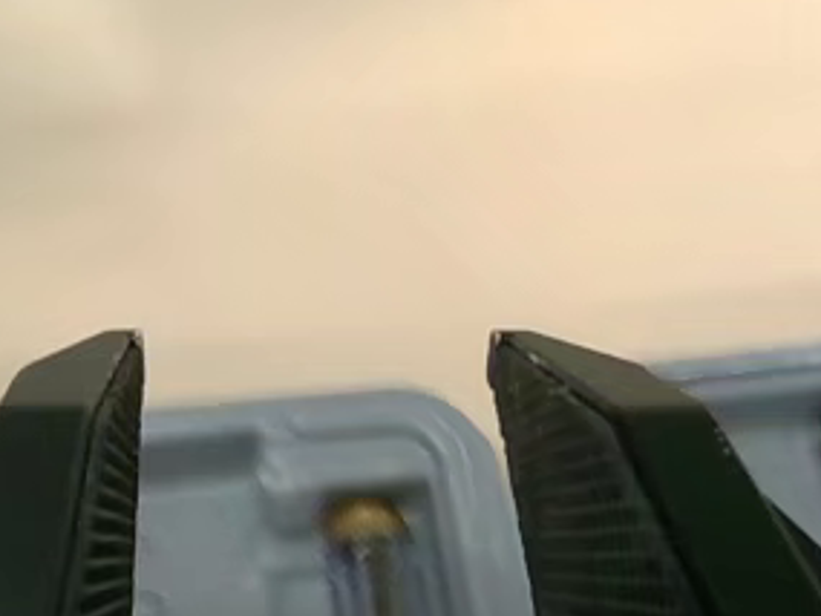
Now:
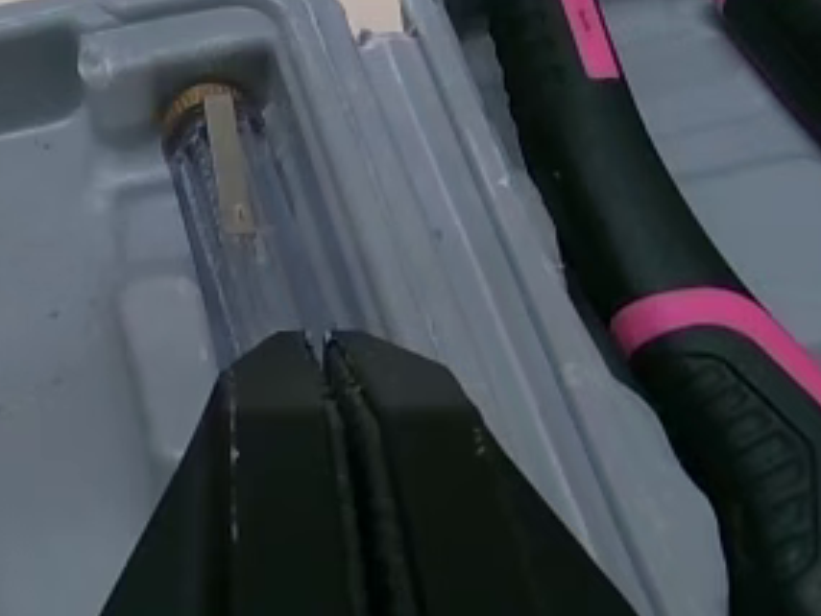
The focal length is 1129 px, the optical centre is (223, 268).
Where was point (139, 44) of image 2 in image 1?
[315, 465]
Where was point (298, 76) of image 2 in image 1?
[449, 522]
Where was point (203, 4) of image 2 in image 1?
[372, 431]
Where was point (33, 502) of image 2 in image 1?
out of view
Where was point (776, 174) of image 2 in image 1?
out of view
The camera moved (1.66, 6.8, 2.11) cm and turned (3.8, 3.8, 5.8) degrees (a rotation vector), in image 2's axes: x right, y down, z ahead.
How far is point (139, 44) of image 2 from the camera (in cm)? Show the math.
In image 1: (315, 465)
Lens distortion: small
Corrected for the turn = (315, 465) rotated by (-3.8, -3.8, -5.8) degrees = (264, 535)
Disparity in y = 535 - 44 = 491 px
Pixels from centre = 535 - 268 = 267 px
Depth = (focal length * move down - pixels from centre * move ahead) / disparity = (1129 * 6.8 - 267 * 2.11) / 491 = (7677.2 - 563.37) / 491 = 7113.83 / 491 = 14.5 cm
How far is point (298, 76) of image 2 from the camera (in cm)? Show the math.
In image 1: (449, 522)
Lens distortion: small
Corrected for the turn = (449, 522) rotated by (-3.8, -3.8, -5.8) degrees = (404, 578)
Disparity in y = 578 - 76 = 502 px
Pixels from centre = 578 - 268 = 310 px
Depth = (focal length * move down - pixels from centre * move ahead) / disparity = (1129 * 6.8 - 310 * 2.11) / 502 = (7677.2 - 654.1) / 502 = 7023.1 / 502 = 14.0 cm
